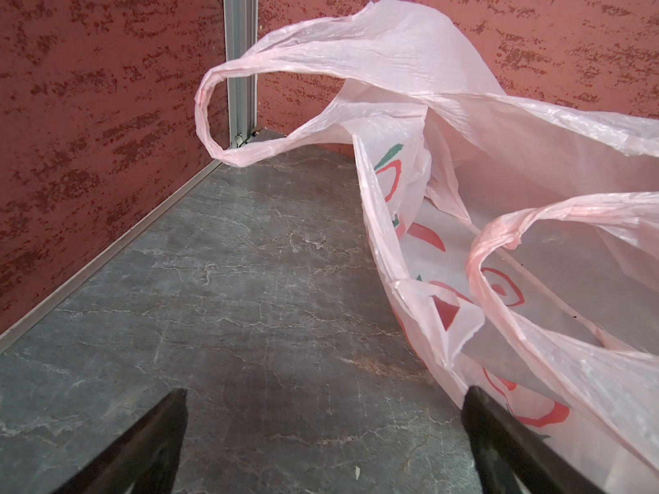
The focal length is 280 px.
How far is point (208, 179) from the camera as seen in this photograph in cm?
33.1

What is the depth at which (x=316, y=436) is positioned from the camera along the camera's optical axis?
0.18m

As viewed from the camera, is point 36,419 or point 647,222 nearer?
point 647,222

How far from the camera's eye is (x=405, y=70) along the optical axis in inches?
7.51

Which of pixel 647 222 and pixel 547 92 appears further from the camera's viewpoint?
pixel 547 92

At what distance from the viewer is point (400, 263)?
0.441 ft

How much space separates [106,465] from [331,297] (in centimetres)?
19.8

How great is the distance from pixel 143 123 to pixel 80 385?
24.3 cm

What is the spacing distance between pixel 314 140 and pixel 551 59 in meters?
0.34

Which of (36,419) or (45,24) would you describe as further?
(45,24)

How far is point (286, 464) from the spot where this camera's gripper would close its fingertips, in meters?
0.10

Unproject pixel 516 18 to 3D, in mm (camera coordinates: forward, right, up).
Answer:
(316, 210, 241)

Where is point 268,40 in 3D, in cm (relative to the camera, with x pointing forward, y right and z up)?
(17.7, -3.9, 12.3)

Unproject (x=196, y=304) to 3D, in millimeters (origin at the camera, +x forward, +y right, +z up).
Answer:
(223, -108, -43)

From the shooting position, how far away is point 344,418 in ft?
0.62

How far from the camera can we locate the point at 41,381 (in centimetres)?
16.8

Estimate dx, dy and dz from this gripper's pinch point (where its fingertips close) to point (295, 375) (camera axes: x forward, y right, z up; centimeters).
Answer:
(10.7, -2.2, -3.7)

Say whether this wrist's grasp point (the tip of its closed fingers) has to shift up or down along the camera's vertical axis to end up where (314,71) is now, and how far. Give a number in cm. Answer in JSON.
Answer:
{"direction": "up", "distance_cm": 15.4}

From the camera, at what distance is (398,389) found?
0.21 metres

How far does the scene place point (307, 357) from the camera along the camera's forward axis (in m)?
0.21

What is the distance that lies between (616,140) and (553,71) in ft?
0.81

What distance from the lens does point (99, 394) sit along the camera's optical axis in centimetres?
17.0

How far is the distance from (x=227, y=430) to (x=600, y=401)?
183mm

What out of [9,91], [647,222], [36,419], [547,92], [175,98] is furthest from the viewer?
[547,92]

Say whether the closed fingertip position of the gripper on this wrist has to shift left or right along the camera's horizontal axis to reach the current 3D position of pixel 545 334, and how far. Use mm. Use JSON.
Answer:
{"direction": "right", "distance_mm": 92}

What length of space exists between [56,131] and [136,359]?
18.0 centimetres

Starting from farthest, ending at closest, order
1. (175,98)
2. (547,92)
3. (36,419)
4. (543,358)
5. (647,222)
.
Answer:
(547,92), (175,98), (36,419), (647,222), (543,358)
